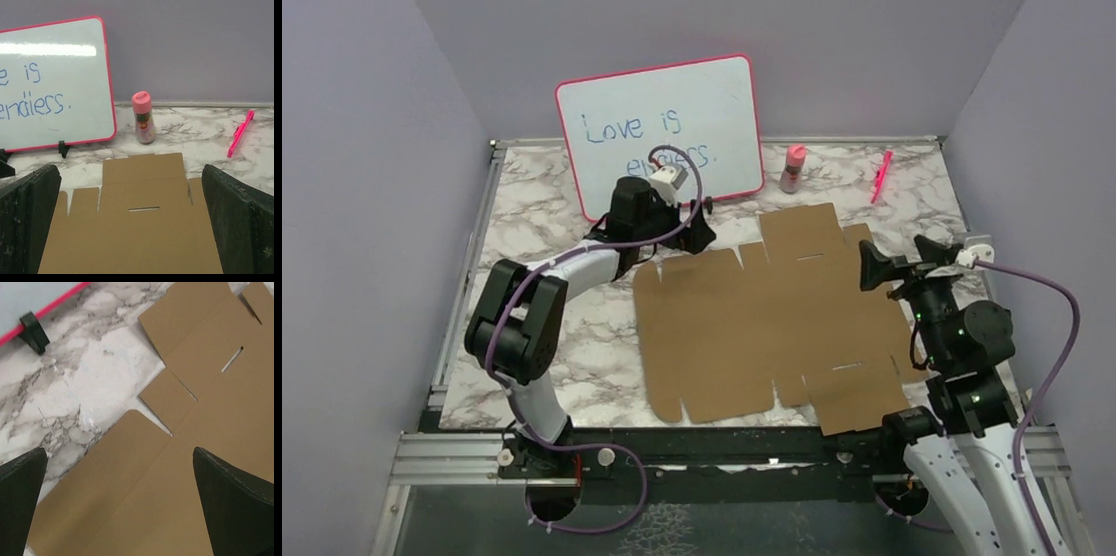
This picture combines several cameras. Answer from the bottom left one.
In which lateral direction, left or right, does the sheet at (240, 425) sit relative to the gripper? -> right
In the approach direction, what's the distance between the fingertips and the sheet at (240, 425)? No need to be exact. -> 12 cm
